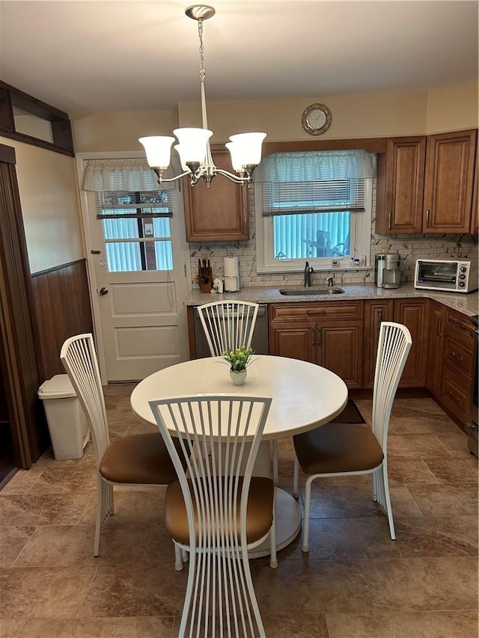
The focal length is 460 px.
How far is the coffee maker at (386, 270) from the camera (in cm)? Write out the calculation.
Opposite edges: (387, 253), (387, 288)
Real size: about 30.6 cm
Apparent size = 288 - 253 = 35 px
Depth = focal length * real size / apparent size = 460 * 30.6 / 35 = 402.2 cm
